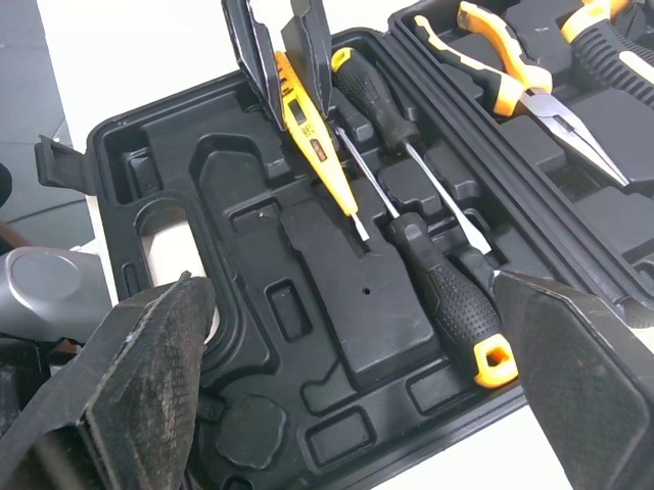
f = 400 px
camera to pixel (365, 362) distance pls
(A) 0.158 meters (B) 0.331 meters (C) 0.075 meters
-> A
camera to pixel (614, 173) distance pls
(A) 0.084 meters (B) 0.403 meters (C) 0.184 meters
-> C
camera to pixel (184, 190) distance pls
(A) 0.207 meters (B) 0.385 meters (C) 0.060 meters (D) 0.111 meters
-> A
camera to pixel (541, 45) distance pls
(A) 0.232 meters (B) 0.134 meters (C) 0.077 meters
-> A
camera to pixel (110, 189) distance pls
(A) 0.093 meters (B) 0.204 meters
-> B
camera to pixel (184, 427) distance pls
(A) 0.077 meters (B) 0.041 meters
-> A
